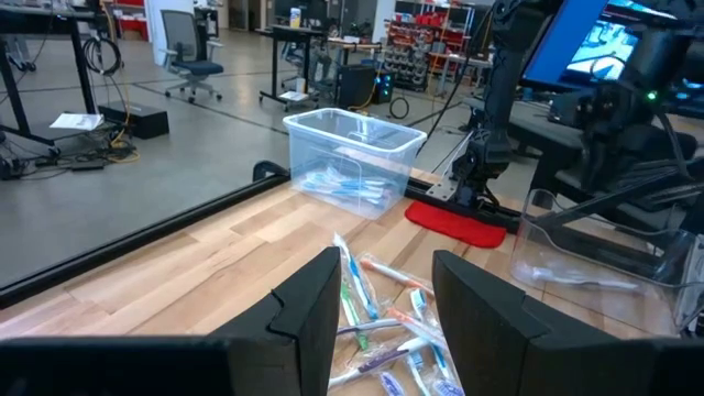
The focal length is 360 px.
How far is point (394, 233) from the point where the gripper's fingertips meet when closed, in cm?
54.7

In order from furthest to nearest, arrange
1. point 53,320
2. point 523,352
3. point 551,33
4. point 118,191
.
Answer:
point 118,191 → point 551,33 → point 53,320 → point 523,352

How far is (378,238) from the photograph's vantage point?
634 mm

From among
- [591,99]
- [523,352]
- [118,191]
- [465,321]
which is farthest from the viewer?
[118,191]

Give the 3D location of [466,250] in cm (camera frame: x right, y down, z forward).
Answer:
(19.8, 8.7, 63.0)

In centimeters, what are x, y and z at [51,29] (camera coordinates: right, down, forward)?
(-206.8, -117.1, 240.2)

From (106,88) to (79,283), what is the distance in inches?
160.28

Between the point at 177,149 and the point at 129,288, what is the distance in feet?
9.227

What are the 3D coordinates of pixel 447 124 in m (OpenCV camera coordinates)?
(1.176, -0.977, 4.552)

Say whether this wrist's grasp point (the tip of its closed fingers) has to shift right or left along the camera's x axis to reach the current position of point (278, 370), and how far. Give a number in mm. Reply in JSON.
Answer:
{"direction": "left", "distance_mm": 21}

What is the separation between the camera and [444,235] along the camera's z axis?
664mm

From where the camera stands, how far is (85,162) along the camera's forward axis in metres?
2.509

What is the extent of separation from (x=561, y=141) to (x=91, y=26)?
331.5cm

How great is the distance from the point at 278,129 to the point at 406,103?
6.436 ft

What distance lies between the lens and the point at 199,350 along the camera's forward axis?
0.035 meters

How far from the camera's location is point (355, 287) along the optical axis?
0.500 m

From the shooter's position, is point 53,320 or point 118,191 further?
point 118,191

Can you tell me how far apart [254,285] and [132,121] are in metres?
3.123

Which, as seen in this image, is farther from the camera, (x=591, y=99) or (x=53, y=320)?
(x=591, y=99)

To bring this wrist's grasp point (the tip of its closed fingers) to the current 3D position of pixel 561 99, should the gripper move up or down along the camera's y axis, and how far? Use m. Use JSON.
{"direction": "up", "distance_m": 0.154}

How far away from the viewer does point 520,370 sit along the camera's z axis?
0.060m

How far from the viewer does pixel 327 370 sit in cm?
8.8

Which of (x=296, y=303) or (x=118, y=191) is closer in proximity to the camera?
(x=296, y=303)

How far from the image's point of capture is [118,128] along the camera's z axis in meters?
2.892

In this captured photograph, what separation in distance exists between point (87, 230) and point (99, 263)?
5.758 ft

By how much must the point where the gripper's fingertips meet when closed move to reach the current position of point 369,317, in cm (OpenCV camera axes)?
(0.8, 13.0, 34.9)

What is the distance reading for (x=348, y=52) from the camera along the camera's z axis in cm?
450.5
